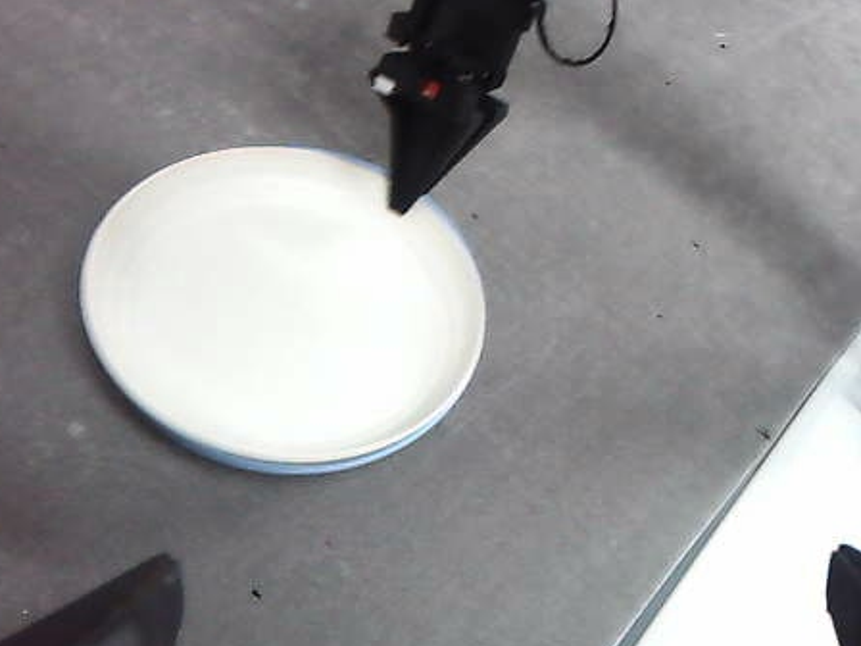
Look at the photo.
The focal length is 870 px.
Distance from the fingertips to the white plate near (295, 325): 42.0 cm.
